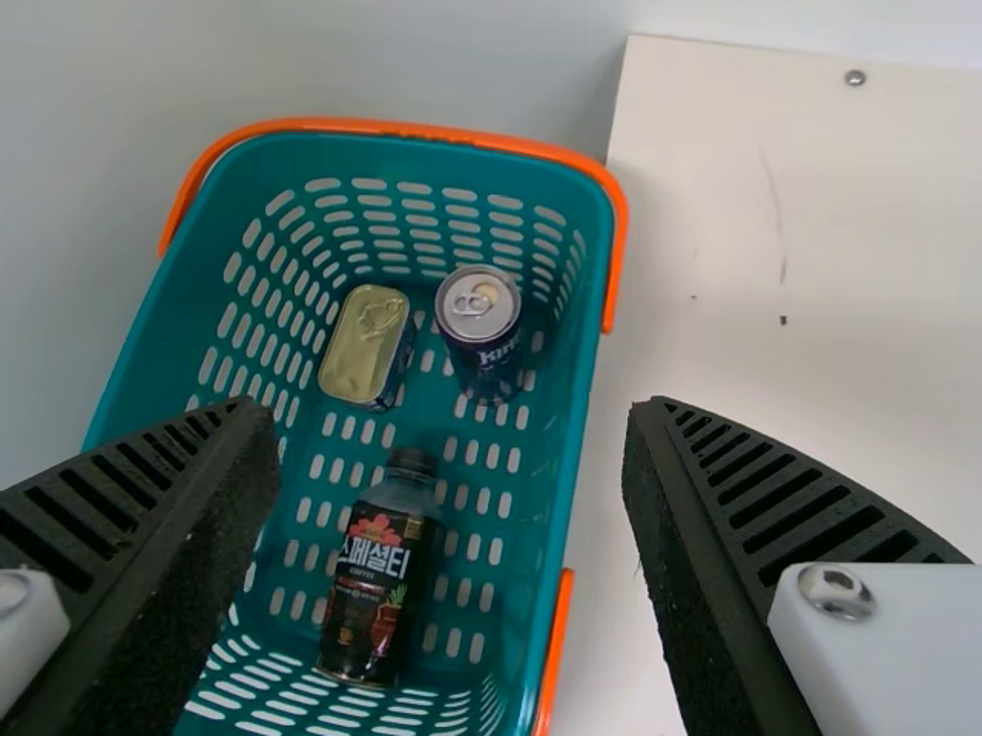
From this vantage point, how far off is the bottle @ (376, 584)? ~41.1 cm
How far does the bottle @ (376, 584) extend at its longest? ~16.2 cm
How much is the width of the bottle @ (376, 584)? ~6.3 cm
